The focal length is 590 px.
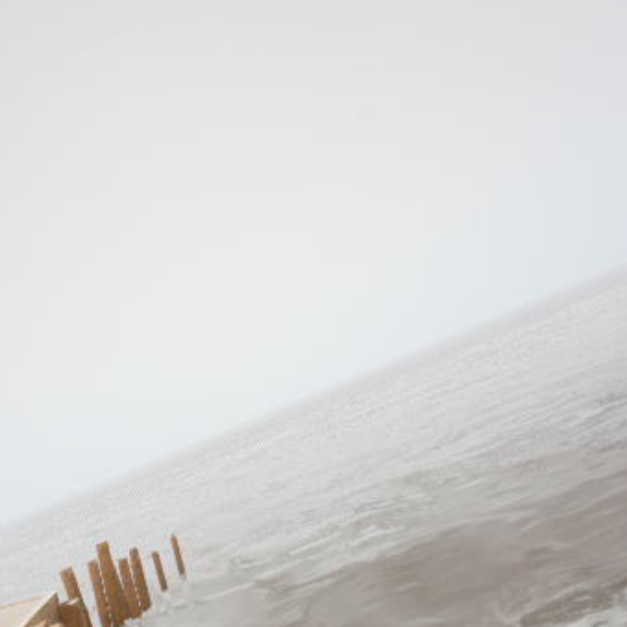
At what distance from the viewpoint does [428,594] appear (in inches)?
472

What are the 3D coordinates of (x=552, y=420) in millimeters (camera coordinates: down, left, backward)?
(3842, -8651, -23029)

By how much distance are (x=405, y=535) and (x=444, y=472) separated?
5.87 meters

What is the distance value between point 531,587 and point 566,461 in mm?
7195

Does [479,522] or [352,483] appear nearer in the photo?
[479,522]

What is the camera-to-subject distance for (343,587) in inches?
563

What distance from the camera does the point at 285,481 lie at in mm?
36924

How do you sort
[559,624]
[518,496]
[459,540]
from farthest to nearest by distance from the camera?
[518,496] > [459,540] > [559,624]

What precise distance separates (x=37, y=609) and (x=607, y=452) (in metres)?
14.0

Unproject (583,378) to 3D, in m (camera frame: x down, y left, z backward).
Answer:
(2.94, -12.68, -29.69)

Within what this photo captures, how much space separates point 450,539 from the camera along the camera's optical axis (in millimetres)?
14613

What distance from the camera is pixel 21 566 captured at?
53856 millimetres

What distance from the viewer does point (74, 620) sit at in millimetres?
13107

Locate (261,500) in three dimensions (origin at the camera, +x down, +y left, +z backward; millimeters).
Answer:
(10098, 3000, -33341)

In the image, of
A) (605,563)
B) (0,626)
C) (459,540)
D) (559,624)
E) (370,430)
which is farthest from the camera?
(370,430)

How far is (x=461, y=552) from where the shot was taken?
1351 cm

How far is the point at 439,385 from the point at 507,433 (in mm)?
38467

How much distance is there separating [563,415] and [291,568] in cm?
1188

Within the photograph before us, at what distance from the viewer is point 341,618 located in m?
12.5

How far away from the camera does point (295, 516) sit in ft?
81.5

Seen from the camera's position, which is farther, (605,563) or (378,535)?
(378,535)

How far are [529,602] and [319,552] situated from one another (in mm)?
8957

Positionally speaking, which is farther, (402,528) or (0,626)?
(402,528)
